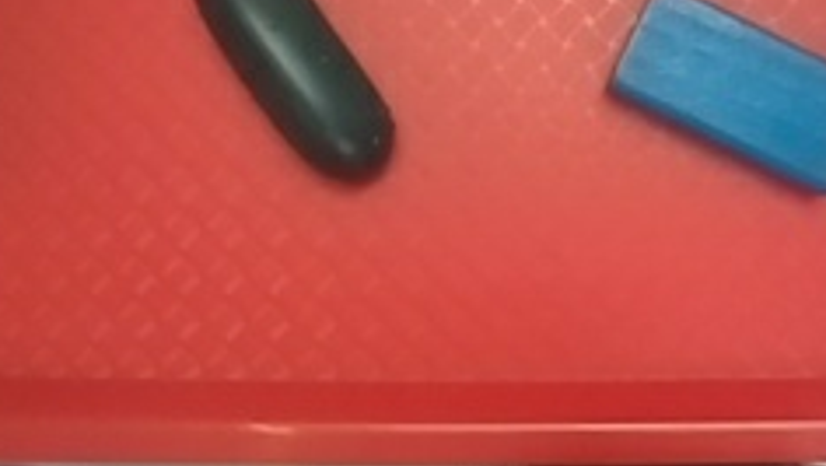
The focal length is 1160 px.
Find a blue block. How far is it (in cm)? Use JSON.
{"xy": [743, 89], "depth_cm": 27.0}
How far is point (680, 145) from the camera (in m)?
0.281
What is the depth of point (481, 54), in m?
0.282
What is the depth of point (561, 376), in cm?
27.7
